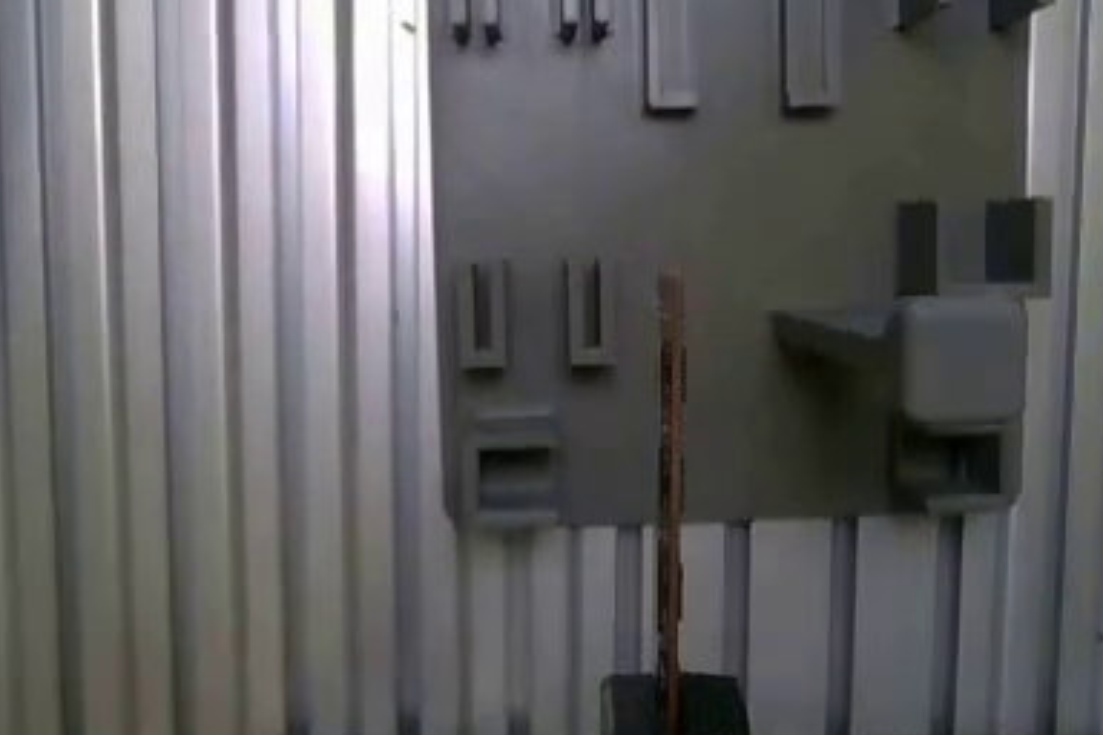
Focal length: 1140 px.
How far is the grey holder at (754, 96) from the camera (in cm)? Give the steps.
Actual size: about 19.9 cm
Opposite edges: (434, 211), (1040, 205)
Size in pixels = sqrt((1040 - 434)^2 + (211 - 205)^2) = 606 px
Distance from the camera = focal length * actual size / size in pixels = 1140 * 19.9 / 606 = 37.4 cm
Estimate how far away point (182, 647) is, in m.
0.40
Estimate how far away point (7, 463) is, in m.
0.39
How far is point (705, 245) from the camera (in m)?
0.39
